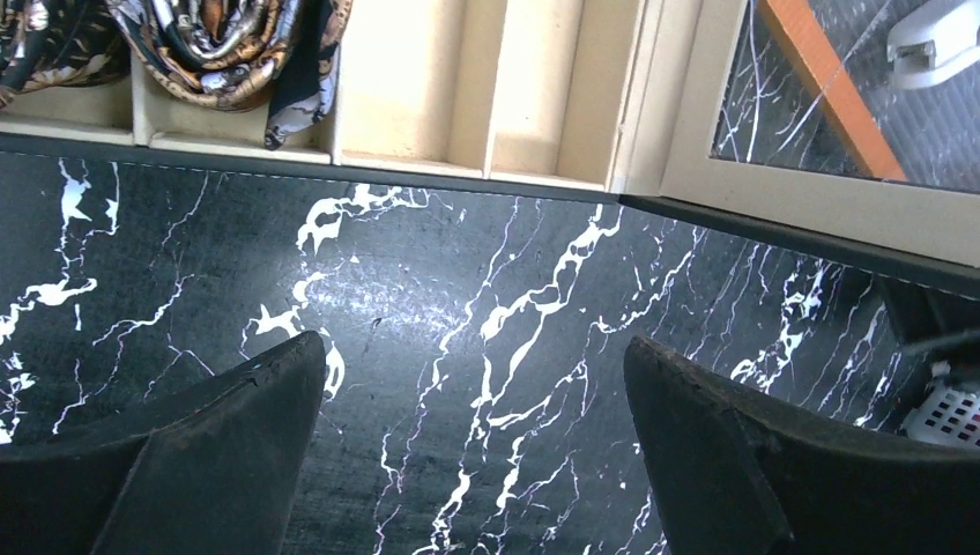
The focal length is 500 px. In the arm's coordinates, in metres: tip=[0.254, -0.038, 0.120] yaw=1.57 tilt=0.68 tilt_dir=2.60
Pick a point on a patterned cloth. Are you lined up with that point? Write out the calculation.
Patterned cloth: pixel (215, 46)
Where the gripper would land if it went straight down: (391, 256)
Error right in the image: about -0.062 m
Error up in the image: about 0.085 m
Image right, in the arm's axes = (cos(yaw), sin(yaw)) = (cos(1.57), sin(1.57)) = (0.001, 1.000)
Image up, in the arm's axes = (-sin(yaw), cos(yaw)) = (-1.000, 0.001)
Move = error right * image right + error up * image up = -0.062 * (0.001, 1.000) + 0.085 * (-1.000, 0.001) = (-0.085, -0.062) m
Goal = tip + move = (0.254, -0.038) + (-0.085, -0.062) = (0.169, -0.100) m
Length of the move = sqrt((-0.085)^2 + (-0.062)^2) = 0.105 m
Lined up (within 0.02 m)? 0.105 >= 0.02, so no
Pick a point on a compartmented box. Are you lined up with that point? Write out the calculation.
Compartmented box: pixel (491, 91)
Where the gripper would land if it went straight down: (391, 256)
Error right in the image: about 0.031 m
Error up in the image: about 0.074 m
Image right, in the arm's axes = (cos(yaw), sin(yaw)) = (cos(1.57), sin(1.57)) = (0.001, 1.000)
Image up, in the arm's axes = (-sin(yaw), cos(yaw)) = (-1.000, 0.001)
Move = error right * image right + error up * image up = 0.031 * (0.001, 1.000) + 0.074 * (-1.000, 0.001) = (-0.074, 0.031) m
Goal = tip + move = (0.254, -0.038) + (-0.074, 0.031) = (0.180, -0.007) m
Length of the move = sqrt((-0.074)^2 + 0.031^2) = 0.080 m
Lined up (within 0.02 m)? 0.080 >= 0.02, so no
